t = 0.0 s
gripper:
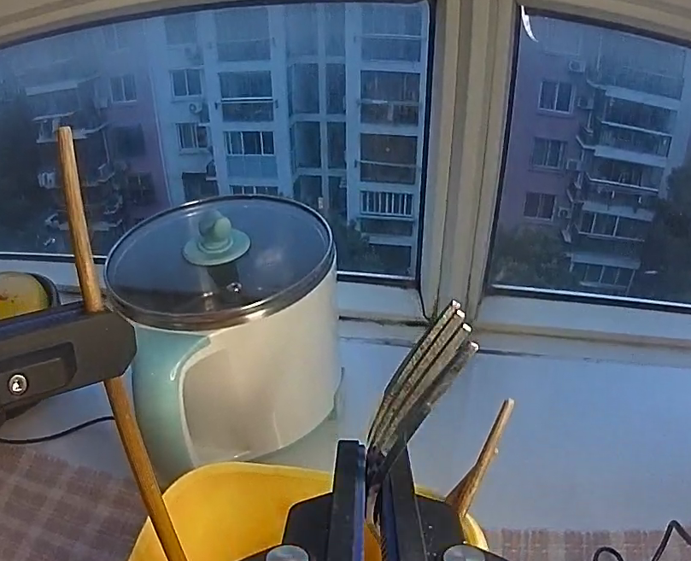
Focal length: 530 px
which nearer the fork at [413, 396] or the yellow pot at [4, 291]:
The fork.
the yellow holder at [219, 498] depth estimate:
221mm.
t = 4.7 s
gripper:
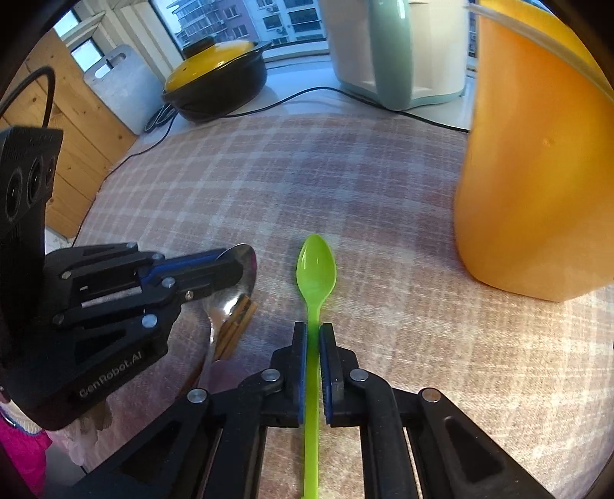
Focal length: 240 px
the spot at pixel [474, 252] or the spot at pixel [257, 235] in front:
The spot at pixel [474, 252].
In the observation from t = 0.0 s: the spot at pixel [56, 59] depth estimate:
456mm.
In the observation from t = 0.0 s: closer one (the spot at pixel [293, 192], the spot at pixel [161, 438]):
The spot at pixel [161, 438].
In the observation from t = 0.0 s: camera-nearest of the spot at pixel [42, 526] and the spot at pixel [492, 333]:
The spot at pixel [42, 526].
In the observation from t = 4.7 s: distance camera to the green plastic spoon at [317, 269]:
139mm.
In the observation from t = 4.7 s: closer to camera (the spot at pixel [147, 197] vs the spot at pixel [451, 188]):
The spot at pixel [451, 188].
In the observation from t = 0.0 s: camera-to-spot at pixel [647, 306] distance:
502mm.
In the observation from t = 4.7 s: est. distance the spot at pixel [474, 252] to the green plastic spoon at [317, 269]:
92mm.
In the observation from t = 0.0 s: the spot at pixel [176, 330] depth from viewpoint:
303mm.
